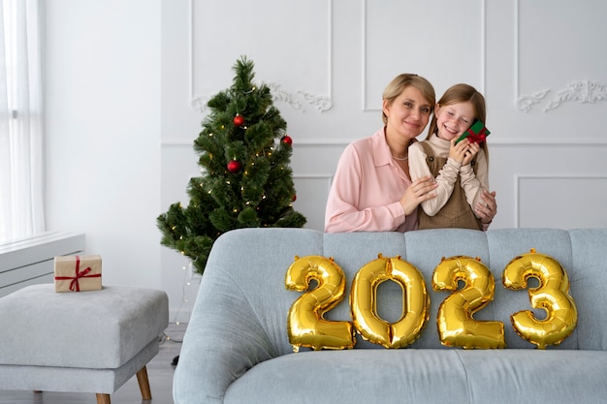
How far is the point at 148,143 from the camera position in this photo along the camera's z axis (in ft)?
15.9

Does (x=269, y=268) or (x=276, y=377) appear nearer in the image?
(x=276, y=377)

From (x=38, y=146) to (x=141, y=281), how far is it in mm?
1187

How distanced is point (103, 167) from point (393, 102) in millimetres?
2890

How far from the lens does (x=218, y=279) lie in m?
2.35

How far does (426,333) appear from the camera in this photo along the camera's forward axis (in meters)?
2.28

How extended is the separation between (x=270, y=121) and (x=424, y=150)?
4.84ft

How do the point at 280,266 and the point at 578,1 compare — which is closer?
the point at 280,266

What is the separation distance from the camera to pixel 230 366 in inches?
74.5

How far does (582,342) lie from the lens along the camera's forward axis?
227cm

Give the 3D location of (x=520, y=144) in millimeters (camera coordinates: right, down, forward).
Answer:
(1392, -367, 4359)

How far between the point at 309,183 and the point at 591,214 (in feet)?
5.98

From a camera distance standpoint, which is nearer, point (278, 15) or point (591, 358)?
point (591, 358)

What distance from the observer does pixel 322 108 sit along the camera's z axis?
4426 millimetres

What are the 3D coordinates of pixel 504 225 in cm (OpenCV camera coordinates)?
(130, 15, 440)

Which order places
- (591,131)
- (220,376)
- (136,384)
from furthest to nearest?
(591,131), (136,384), (220,376)

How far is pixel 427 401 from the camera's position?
5.93 feet

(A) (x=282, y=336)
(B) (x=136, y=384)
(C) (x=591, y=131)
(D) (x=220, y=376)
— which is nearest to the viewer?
(D) (x=220, y=376)

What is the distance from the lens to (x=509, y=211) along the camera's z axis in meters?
4.39

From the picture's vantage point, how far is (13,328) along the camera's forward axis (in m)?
2.46

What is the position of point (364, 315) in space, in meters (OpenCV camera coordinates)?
(0.20, 0.37, 2.20)

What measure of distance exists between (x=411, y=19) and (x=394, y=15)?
0.12 metres

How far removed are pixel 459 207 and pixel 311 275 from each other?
65cm
